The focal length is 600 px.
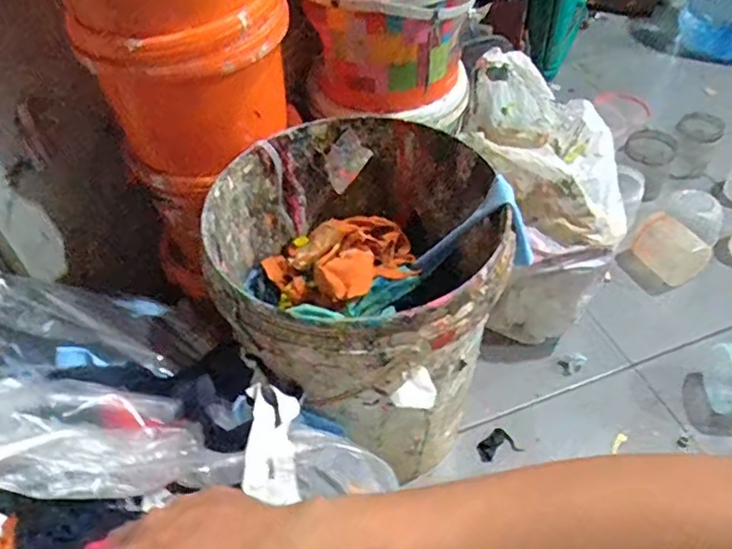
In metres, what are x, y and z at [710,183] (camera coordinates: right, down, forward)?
(0.626, -0.165, 1.089)

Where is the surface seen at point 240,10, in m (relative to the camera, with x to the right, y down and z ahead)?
(-0.120, -0.251, 0.572)

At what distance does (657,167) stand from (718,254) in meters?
0.191

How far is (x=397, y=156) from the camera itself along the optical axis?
2.327 ft

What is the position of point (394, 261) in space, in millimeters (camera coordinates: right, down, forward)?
(32, -15, 688)

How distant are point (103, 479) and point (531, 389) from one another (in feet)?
2.036

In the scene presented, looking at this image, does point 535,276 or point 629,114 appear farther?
point 629,114

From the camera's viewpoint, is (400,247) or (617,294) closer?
(400,247)

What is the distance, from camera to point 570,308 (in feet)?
2.735

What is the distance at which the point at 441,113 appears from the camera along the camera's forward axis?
77.8 cm

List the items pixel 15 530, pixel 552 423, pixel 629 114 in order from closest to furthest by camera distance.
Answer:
1. pixel 15 530
2. pixel 552 423
3. pixel 629 114

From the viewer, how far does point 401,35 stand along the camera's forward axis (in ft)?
2.181

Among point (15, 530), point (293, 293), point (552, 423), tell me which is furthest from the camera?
point (552, 423)

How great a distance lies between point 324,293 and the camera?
66.0cm

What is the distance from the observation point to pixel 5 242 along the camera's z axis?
0.741m

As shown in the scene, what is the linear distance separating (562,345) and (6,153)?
2.524ft

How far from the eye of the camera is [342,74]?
70.8 cm

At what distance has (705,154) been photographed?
1020mm

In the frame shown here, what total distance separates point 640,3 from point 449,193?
117.9 cm

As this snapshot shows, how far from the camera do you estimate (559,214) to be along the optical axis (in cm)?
79.2

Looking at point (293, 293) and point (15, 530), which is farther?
point (293, 293)

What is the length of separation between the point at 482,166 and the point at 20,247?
57.7 cm

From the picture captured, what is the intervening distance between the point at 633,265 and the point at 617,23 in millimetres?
769
